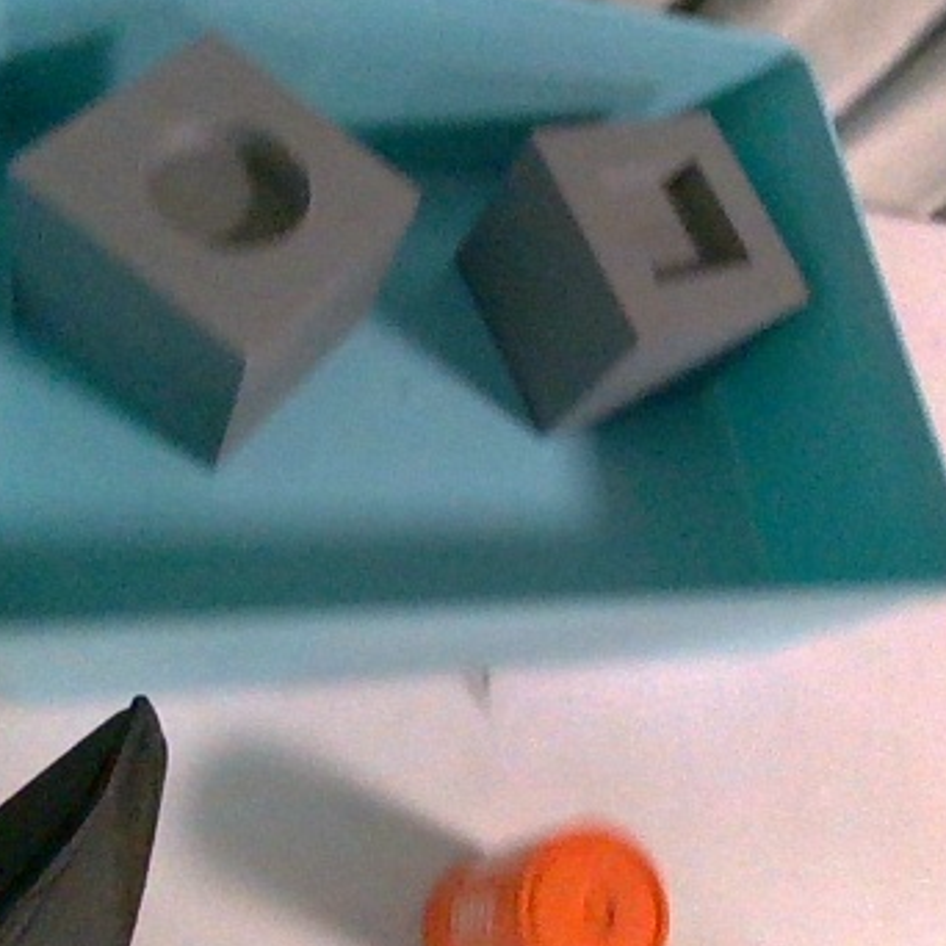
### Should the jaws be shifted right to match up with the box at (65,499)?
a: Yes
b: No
b

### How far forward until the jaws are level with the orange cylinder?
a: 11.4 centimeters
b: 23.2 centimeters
a

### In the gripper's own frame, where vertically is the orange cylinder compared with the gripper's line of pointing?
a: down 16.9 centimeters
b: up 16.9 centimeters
a

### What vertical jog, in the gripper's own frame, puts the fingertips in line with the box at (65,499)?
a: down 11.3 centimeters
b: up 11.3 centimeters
a

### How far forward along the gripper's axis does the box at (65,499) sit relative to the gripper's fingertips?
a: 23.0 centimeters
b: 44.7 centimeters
a

